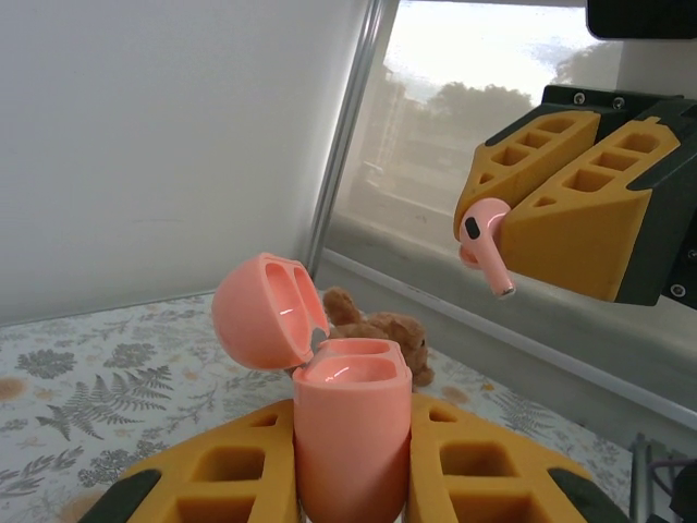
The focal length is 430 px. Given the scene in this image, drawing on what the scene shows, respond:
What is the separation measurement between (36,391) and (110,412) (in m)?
0.08

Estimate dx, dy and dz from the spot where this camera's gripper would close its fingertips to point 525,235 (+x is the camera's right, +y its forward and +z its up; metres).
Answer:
(0.049, 0.027, 0.042)

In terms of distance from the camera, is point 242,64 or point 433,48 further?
point 433,48

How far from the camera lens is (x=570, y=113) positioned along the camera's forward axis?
6.04 inches

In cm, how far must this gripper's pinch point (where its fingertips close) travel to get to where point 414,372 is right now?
59.6

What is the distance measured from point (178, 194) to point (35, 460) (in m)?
0.47

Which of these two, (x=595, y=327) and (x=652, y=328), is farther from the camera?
(x=595, y=327)

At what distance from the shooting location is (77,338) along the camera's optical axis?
0.56 meters

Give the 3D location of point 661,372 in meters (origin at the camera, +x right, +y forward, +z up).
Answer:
(0.542, 0.724, -0.188)

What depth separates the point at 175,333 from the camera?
2.089 feet

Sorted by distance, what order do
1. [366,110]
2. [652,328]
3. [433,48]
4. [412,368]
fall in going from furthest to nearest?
[366,110]
[433,48]
[652,328]
[412,368]

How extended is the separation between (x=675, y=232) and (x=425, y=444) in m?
0.11

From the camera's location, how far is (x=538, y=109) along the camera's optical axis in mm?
165

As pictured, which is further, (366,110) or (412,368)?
(366,110)

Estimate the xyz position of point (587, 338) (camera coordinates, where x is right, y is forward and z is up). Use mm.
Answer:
(448, 783, -141)

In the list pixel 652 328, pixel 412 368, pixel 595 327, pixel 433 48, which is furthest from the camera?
pixel 433 48

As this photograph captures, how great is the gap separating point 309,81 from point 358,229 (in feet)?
1.15

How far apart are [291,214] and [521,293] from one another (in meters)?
0.52

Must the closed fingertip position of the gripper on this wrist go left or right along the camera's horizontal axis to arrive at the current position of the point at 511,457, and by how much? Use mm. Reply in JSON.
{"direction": "right", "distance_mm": 25}

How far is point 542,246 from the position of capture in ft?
0.40

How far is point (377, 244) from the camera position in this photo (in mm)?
1018

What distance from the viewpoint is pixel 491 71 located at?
83.1 centimetres

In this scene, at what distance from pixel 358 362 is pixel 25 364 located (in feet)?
1.83

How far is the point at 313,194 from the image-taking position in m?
1.02

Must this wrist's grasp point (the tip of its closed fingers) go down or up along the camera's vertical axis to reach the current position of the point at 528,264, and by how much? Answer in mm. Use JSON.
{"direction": "up", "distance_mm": 34}

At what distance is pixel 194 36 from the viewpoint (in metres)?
0.66

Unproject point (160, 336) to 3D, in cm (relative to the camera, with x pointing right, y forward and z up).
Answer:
(-26.6, 61.9, -10.8)
